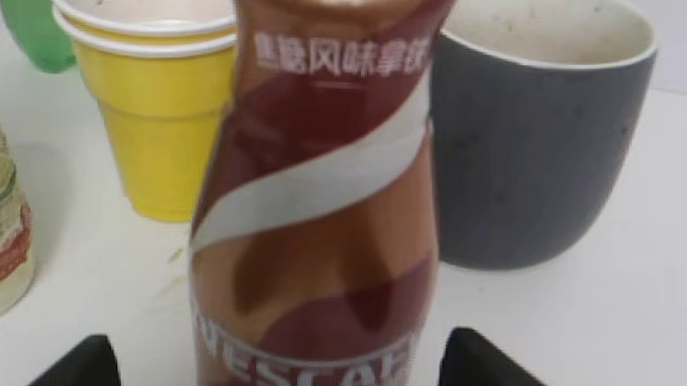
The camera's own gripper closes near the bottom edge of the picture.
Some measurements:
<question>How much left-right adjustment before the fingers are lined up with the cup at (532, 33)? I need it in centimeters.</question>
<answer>Roughly 9.7 cm right for the cup at (532, 33).</answer>
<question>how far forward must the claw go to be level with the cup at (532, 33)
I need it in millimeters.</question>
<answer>Around 146 mm forward.</answer>
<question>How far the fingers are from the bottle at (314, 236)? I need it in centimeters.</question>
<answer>I'd put it at 3.3 cm.</answer>
